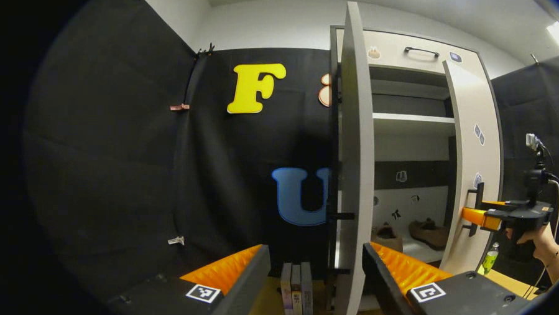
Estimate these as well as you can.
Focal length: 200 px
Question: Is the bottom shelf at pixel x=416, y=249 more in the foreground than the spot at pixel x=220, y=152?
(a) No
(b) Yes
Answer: (b) Yes

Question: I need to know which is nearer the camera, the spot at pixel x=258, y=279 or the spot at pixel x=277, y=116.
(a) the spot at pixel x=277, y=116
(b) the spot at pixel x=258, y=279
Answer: (b) the spot at pixel x=258, y=279

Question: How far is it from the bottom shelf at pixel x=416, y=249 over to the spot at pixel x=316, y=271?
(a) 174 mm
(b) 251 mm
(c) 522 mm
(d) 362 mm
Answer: (c) 522 mm

